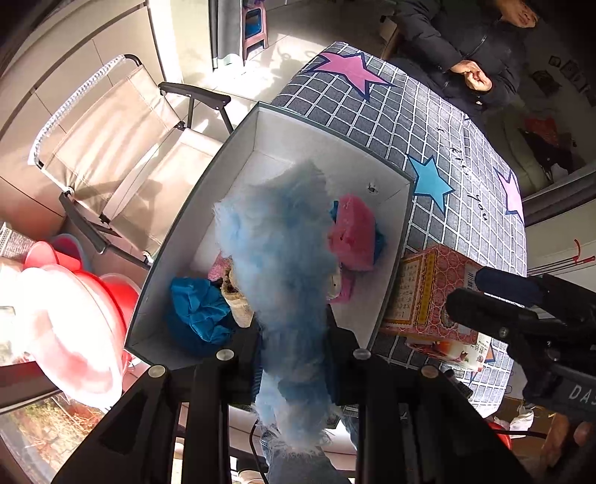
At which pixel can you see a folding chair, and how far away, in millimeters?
(123, 155), 489 millimeters

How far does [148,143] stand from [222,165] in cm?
56.2

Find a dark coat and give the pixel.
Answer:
(465, 40)

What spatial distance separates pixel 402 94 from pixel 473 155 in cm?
25.3

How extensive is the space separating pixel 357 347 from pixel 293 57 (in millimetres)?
1768

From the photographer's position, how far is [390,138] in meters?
0.37

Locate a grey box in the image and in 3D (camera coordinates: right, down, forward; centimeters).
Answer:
[238,148], at (-6.1, -11.9, 23.5)

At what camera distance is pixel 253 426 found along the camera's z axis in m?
0.71

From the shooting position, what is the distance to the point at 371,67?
42.4cm

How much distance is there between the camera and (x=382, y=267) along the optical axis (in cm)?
23.0

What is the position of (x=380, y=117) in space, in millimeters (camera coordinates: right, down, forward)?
(177, -273, 374)

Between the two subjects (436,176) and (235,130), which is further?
(436,176)

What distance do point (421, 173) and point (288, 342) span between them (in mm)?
419

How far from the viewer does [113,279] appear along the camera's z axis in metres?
0.58

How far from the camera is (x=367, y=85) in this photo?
398 millimetres

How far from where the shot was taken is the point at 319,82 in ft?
1.19

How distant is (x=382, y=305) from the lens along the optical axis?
19.8cm

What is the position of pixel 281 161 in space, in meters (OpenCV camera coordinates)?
(-0.014, -0.131, 0.307)

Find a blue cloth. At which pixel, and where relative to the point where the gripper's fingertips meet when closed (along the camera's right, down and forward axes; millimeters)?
(197, 312), offset (-89, 21, 69)

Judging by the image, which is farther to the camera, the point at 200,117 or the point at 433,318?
the point at 200,117
